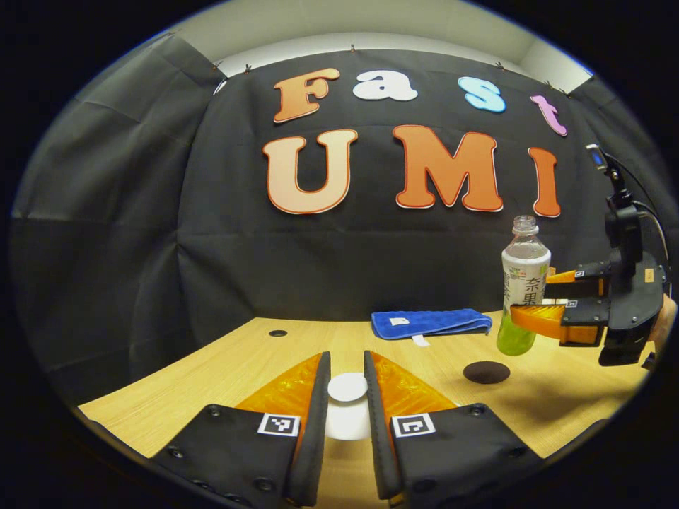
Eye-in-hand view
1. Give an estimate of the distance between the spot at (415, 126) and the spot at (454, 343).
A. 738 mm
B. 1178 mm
A
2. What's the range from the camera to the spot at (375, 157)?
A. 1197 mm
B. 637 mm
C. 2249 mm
B
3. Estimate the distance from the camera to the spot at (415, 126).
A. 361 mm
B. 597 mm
B
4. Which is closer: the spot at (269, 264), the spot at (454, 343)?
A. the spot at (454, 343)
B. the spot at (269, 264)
A
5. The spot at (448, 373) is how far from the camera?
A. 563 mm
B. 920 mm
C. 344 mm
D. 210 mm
C
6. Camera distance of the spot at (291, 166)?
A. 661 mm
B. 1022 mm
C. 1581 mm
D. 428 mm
A
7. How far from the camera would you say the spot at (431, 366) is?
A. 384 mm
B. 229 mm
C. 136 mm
A
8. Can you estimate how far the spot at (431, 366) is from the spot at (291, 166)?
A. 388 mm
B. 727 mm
B
